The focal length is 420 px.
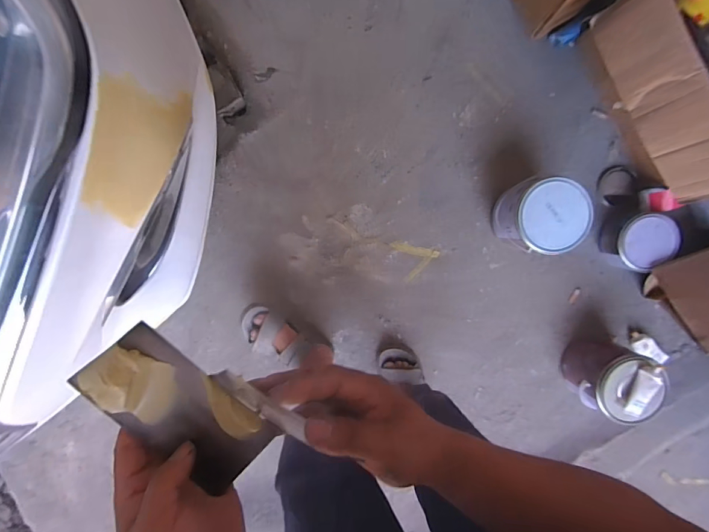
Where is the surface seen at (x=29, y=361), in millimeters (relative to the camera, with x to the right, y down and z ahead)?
(-374, 110, 480)

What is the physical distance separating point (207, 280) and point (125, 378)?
78.3cm

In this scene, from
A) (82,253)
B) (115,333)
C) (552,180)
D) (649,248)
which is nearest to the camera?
(82,253)

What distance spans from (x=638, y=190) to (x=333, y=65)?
82.2cm

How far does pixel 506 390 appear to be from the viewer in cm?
108.9

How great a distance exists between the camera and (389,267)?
3.412ft

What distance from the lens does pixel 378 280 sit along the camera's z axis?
1.043 metres

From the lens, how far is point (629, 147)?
1032 millimetres

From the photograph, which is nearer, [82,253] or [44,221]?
[44,221]

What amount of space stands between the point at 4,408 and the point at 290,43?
2.928 feet

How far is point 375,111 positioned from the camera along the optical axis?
99.6 centimetres

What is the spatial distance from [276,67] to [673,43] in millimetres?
790

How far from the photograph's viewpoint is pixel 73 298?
495 millimetres

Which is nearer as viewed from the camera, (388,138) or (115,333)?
(115,333)

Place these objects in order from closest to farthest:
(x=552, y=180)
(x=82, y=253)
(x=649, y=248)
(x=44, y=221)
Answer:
1. (x=44, y=221)
2. (x=82, y=253)
3. (x=552, y=180)
4. (x=649, y=248)

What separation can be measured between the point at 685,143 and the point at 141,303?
0.993m

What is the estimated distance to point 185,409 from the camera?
0.997ft

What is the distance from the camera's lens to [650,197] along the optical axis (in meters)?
1.027

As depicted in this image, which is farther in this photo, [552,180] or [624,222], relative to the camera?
[624,222]

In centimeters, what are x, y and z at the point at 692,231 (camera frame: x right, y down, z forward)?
(85.0, -8.7, 104.7)

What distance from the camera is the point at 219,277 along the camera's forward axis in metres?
1.037

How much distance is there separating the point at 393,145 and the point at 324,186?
19.5cm

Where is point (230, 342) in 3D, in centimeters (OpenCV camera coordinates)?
(-31.3, 19.3, 105.3)
